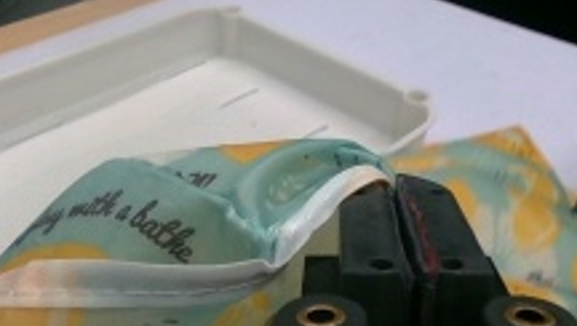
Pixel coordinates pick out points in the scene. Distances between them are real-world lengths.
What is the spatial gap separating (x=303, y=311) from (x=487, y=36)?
479mm

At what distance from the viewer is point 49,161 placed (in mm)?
338

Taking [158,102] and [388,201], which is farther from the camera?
[158,102]

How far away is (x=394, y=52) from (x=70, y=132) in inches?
9.93

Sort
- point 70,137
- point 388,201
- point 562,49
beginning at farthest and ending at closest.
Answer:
point 562,49
point 70,137
point 388,201

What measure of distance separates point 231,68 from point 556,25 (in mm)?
569

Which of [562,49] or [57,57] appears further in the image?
[562,49]

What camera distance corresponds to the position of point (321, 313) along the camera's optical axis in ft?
0.24

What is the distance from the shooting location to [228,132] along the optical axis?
1.201 ft

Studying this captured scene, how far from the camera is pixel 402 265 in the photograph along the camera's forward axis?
0.08 meters

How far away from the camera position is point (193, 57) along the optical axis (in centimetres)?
43.6

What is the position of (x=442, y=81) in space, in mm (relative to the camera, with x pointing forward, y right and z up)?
(434, 117, 61)

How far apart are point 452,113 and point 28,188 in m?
0.27

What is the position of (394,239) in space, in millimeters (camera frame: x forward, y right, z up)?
(91, 17, -12)

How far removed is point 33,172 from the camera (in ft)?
1.09

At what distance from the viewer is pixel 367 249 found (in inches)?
3.43

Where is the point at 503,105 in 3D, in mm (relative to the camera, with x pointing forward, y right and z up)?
(412, 157, 42)

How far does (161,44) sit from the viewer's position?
0.41 meters

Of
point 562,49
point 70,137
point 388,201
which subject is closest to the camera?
point 388,201

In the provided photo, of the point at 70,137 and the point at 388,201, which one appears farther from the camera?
the point at 70,137

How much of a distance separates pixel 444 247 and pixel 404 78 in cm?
36.3

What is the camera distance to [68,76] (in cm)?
37.3
